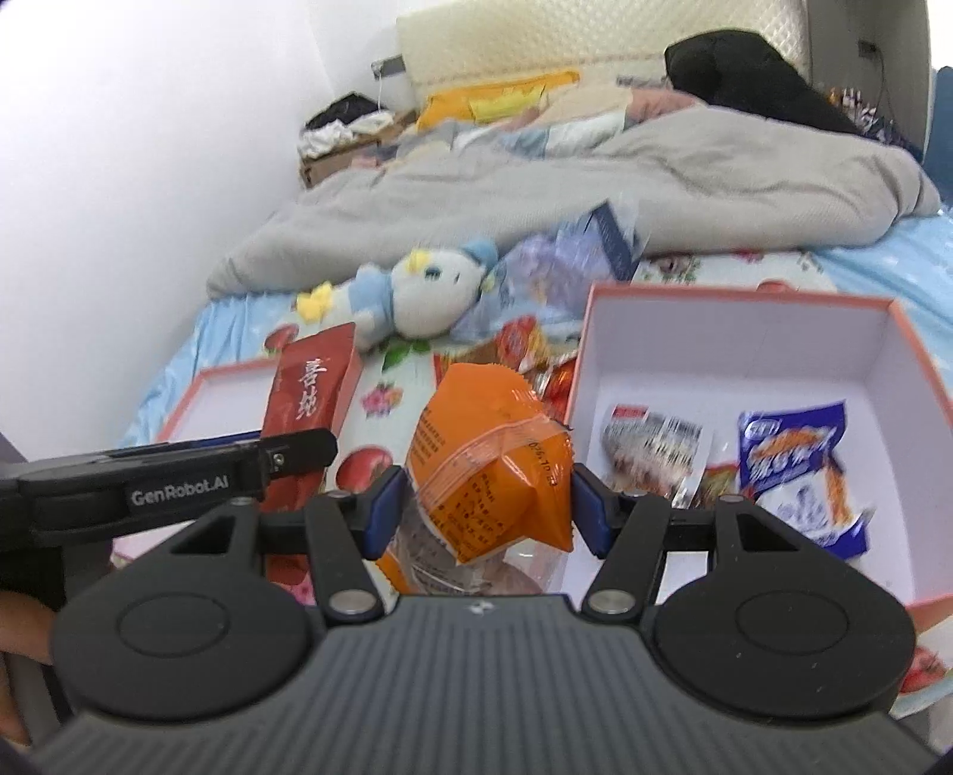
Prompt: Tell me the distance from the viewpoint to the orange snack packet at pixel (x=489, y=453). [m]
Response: 0.117 meters

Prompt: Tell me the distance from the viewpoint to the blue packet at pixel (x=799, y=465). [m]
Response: 0.292 meters

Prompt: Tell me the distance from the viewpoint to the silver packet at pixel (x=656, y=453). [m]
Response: 0.357 meters

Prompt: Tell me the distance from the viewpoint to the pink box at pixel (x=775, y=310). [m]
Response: 0.364 meters

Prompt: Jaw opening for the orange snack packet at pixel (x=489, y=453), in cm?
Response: 4.8 centimeters

